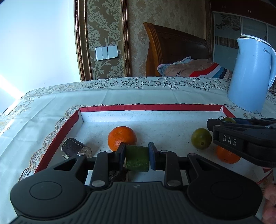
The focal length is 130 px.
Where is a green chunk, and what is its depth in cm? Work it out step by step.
Position in the image: (137, 158)
Edges: (137, 146), (137, 172)
Span in the image = 172 - 146 = 26 px
True span: about 2.8 cm
Depth = focal length * true span / span in the image = 130 * 2.8 / 26 = 14.0 cm
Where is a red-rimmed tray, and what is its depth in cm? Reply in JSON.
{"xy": [65, 127], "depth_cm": 20.1}
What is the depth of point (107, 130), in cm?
23.7
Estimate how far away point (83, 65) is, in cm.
71.5
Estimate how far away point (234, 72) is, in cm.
30.8
